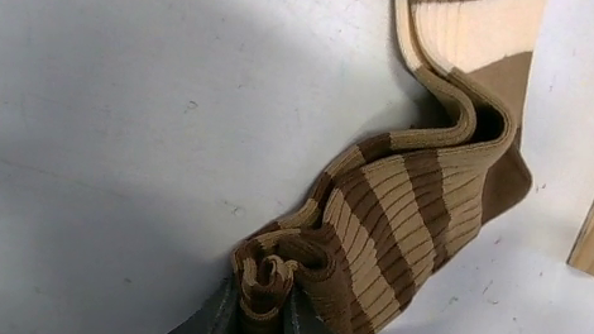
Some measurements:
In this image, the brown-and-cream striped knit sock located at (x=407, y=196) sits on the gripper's right.
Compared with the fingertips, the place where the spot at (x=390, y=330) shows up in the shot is lower.
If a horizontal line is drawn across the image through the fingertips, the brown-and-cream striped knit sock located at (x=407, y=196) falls above it.
